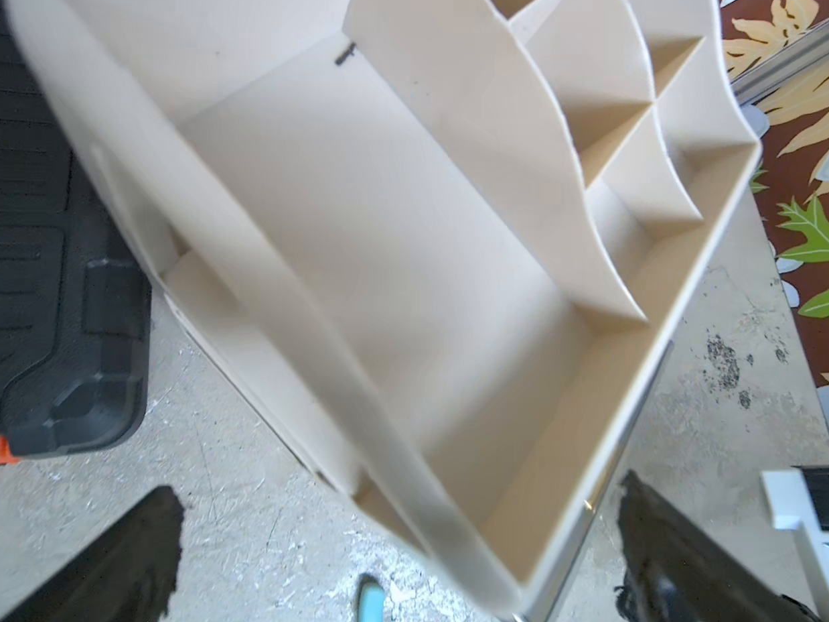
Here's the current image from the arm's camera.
[request] The beige organizer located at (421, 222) — how far ahead of the fingertips along the approach axis? Give it in millimeters. Number only.
[reply] 76
[request] Tell me the horizontal and vertical moves to align the end effector with the beige organizer. Give it in millimeters. Number only. Count right and down as positive.
[reply] (5, -30)
